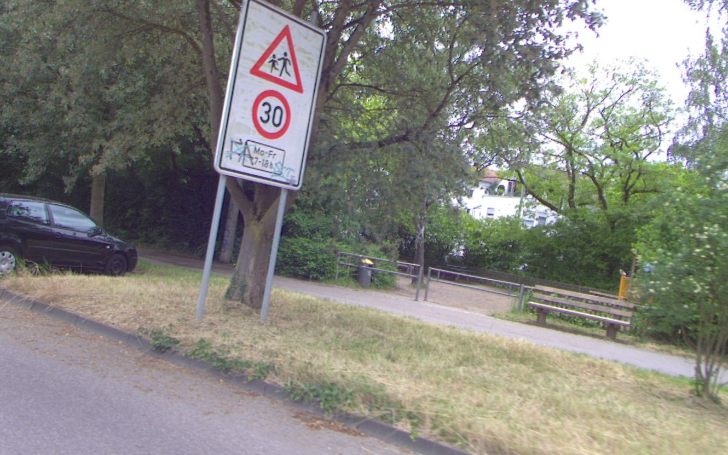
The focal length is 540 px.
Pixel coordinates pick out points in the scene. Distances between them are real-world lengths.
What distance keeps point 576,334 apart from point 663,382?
486 cm

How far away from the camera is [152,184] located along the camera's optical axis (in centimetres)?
2039

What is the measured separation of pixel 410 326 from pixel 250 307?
2.81 m

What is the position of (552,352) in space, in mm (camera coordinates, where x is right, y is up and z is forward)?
(2972, -1903, 8671)

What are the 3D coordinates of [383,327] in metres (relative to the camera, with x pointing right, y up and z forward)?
(0.29, -1.48, 8.31)

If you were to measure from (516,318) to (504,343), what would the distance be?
4.70m

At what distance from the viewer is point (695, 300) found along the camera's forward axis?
6.76m

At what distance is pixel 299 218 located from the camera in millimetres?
16939

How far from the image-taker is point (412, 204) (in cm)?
891

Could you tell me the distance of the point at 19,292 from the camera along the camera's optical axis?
7.31m

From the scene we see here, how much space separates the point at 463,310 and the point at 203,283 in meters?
7.49

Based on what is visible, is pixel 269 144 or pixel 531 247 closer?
pixel 269 144

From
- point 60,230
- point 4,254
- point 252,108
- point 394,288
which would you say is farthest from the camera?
point 394,288

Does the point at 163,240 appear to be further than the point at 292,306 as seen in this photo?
Yes

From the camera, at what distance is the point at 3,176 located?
25.4 metres

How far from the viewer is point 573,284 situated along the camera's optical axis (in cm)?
2961

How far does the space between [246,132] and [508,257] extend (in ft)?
102

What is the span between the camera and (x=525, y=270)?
114ft

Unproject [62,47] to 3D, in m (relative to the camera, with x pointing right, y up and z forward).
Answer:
(-3.98, 2.28, 6.97)

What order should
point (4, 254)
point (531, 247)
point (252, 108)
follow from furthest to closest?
point (531, 247) > point (4, 254) > point (252, 108)

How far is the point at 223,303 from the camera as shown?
303 inches

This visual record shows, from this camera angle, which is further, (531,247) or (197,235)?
(531,247)

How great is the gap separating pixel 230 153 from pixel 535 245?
2694cm
